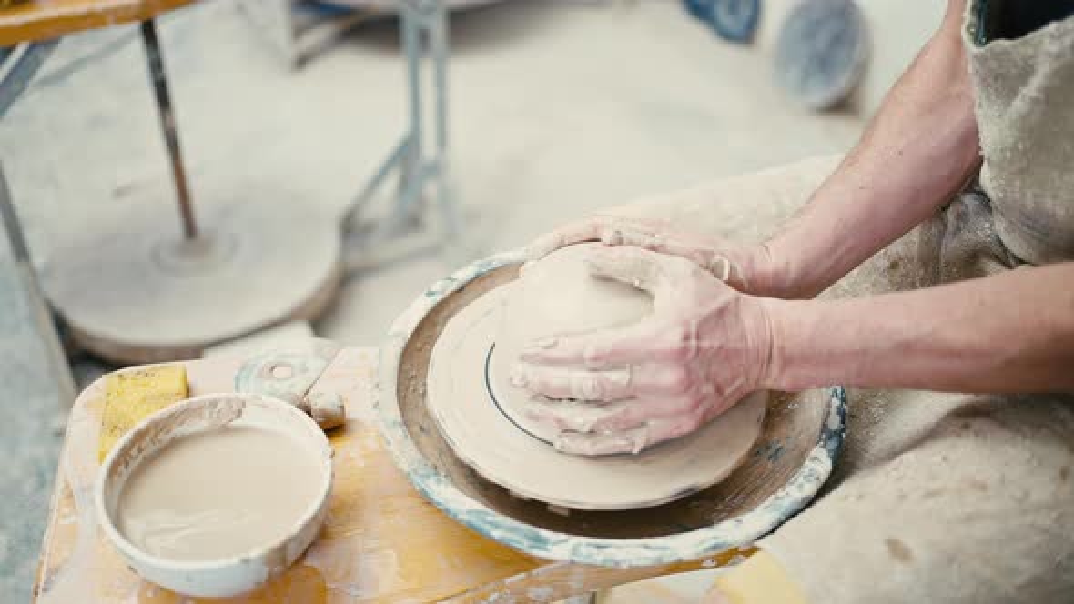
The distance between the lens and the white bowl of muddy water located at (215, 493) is 137.0 cm.
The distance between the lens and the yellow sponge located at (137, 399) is 155.3 cm.
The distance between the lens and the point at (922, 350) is 134.7 cm.
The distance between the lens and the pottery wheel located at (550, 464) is 141.1 cm.
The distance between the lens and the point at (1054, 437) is 136.3 cm.
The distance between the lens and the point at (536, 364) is 138.5 cm.
